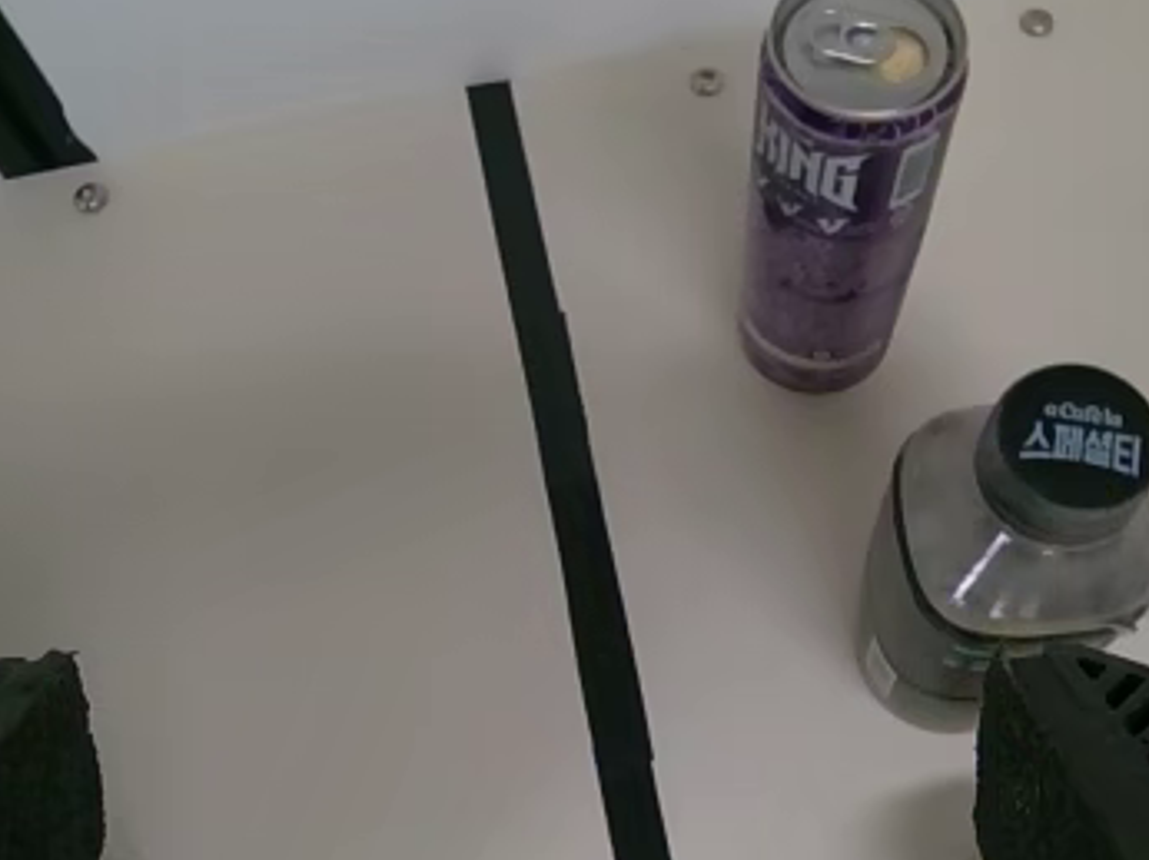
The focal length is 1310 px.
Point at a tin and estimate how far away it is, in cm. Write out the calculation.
Pixel: (868, 41)
Opposite edges: (756, 168), (935, 186)
Span in pixels = √((935 - 756)² + (186 - 168)²) = 180 px
Real span ≈ 5.2 cm
Depth = focal length × real span / span in pixels = 1310 × 5.2 / 180 = 37.8 cm
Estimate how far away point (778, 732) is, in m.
0.446
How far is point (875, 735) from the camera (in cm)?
44.4
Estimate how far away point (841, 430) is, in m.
0.482
